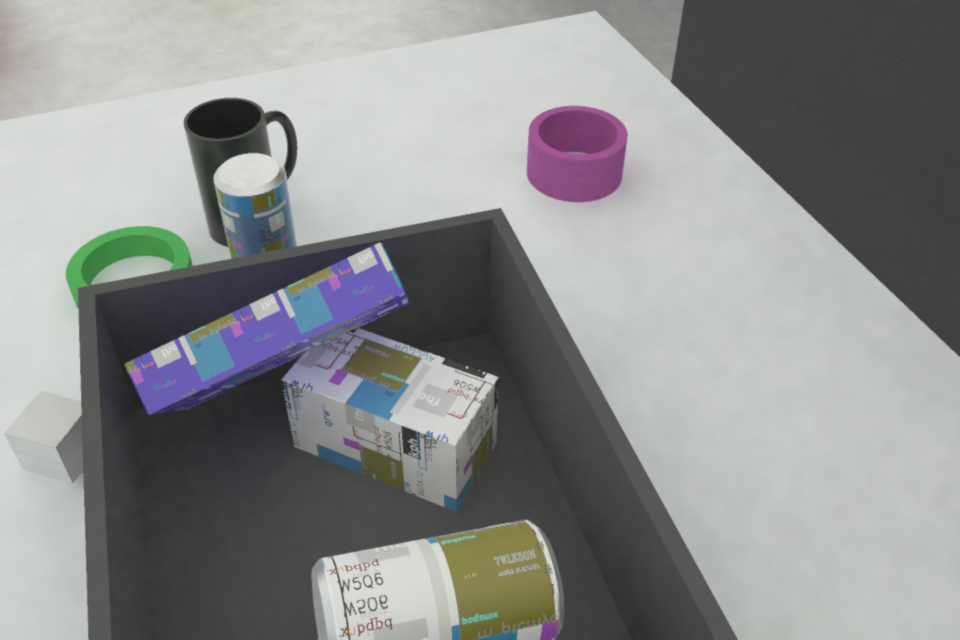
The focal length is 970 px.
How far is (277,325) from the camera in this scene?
59.4 cm

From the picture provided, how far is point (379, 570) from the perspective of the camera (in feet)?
1.585

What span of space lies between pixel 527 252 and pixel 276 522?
341 millimetres

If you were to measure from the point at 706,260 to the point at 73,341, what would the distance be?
0.541 m

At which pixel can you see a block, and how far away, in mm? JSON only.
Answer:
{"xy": [49, 437], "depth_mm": 656}

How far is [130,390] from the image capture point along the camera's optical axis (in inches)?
27.93

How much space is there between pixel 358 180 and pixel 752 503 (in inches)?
19.19

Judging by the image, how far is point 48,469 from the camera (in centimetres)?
67.4

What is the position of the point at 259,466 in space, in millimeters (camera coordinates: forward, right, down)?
(687, -157, 104)

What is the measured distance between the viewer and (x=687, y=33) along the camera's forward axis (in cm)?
127.3

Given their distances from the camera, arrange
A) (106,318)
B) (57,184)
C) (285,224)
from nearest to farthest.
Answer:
1. (106,318)
2. (285,224)
3. (57,184)

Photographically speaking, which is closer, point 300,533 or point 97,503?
point 97,503

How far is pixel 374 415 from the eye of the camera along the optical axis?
0.628 metres

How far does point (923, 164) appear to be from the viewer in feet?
3.096

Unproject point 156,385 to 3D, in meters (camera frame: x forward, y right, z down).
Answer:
(0.588, -0.197, 0.040)

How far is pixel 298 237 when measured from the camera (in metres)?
0.878

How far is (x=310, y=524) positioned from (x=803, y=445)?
1.180 ft

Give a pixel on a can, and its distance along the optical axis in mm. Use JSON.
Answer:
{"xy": [444, 588], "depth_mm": 482}

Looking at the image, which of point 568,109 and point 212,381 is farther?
point 568,109
